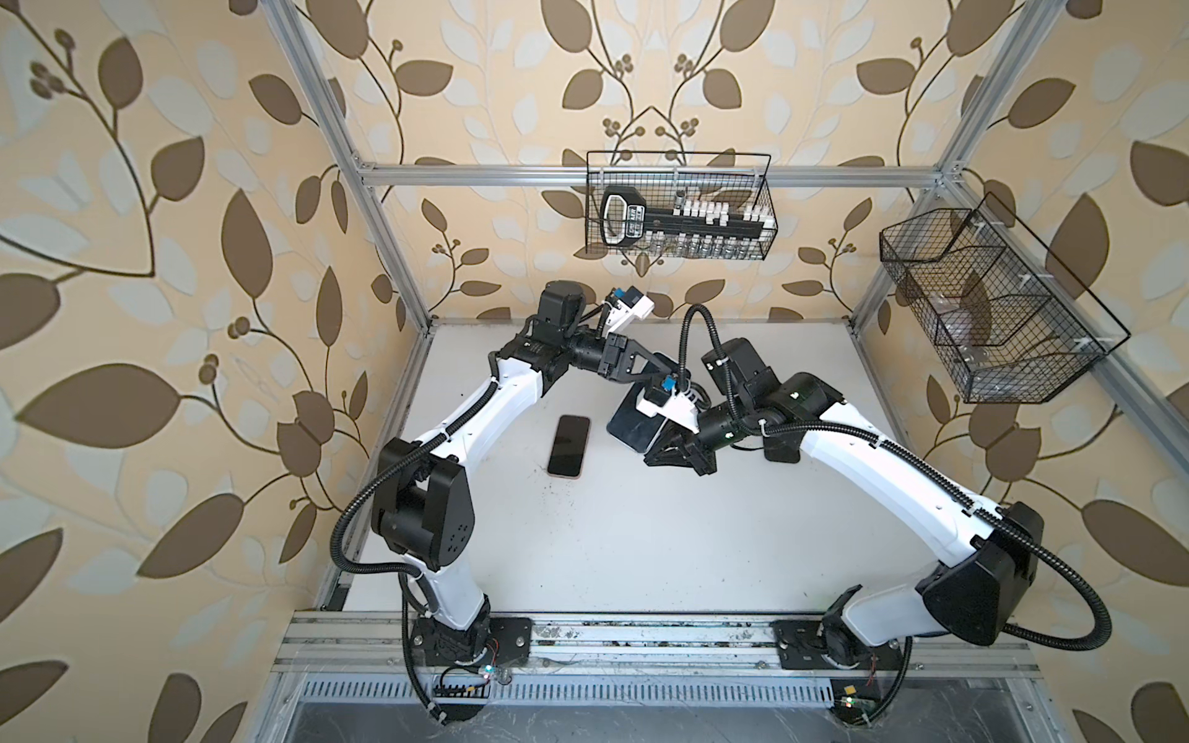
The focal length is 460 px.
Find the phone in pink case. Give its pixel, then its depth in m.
(568, 453), 0.969 m
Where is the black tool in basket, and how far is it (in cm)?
(626, 220), 85.3 cm
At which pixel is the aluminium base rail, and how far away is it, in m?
(522, 657), 0.739 m
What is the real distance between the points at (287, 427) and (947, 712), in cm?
114.1
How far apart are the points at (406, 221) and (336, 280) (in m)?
0.227
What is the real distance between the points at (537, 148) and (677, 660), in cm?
96.6
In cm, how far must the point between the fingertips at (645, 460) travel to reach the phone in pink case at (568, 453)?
31.3
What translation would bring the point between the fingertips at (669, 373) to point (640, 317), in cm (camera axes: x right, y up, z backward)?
-4.3, 8.6, -1.6
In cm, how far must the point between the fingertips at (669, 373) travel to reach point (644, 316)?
9.8
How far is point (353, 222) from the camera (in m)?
0.973
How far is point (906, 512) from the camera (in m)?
0.459
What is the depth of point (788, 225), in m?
1.040
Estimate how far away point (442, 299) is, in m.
1.218
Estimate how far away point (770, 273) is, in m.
1.139
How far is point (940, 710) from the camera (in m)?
0.695
